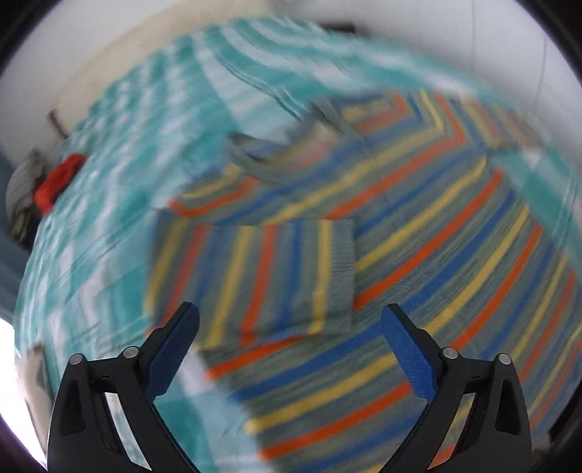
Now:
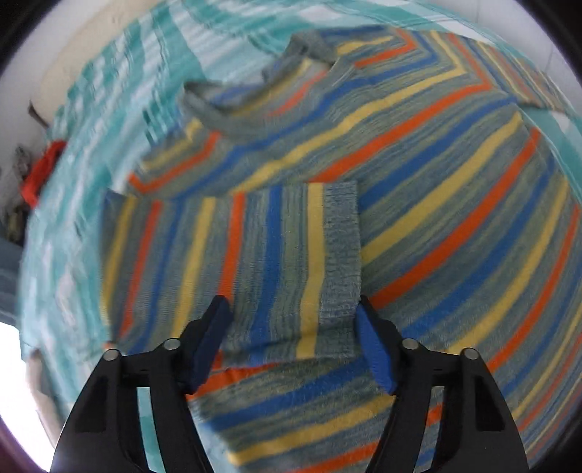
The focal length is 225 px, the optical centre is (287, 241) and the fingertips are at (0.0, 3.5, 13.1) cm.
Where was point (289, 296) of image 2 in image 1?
[305, 293]
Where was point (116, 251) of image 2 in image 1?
[165, 259]
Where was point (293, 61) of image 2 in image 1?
[312, 126]
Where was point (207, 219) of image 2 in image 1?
[245, 241]
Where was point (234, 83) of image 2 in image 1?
[265, 138]
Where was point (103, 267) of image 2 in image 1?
[152, 270]
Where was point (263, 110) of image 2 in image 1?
[288, 164]
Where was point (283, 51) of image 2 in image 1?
[304, 115]
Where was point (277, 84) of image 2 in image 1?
[299, 145]
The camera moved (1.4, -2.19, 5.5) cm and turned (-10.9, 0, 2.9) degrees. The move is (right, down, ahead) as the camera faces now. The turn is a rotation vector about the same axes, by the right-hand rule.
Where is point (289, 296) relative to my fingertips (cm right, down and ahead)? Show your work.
In image 1: (305, 293)
Lens distortion: small
Without the rotation = (305, 293) rotated by (10.9, 0, -2.9) degrees = (306, 248)
Shift in y = 248 - 296 = -48 px
Pixels from centre = 248 - 241 = 7 px
Depth = (focal length * move down - pixels from centre * move ahead) / shift = (225 * (-2.19) - 7 * 5.5) / (-48) = (-492.75 - 38.5) / (-48) = -531.25 / (-48) = 11.1 cm
Right of the camera = (x - centre x) * depth / focal length = (289 - 287) * 11.1 / 225 = 0.1 cm
Down from the camera = (y - centre y) * depth / focal length = (296 - 241) * 11.1 / 225 = 2.7 cm
Offset = (right, down, depth) - fingertips = (0.1, 2.7, 11.1) - (0.0, 3.5, 13.1) = (0.1, -0.8, -2.0) cm
Between the fingers? maybe
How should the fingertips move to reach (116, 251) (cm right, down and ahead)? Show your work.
In image 1: (165, 259)
Lens distortion: too large to triangulate
Depth ~ 14.6 cm
Right of the camera ~ -14.0 cm
Down from the camera ~ 0.8 cm
Offset = (right, down, depth) - fingertips = (-14.0, 0.8, 14.6) - (0.0, 3.5, 13.1) = (-14.0, -2.7, 1.5) cm
Between the fingers? no
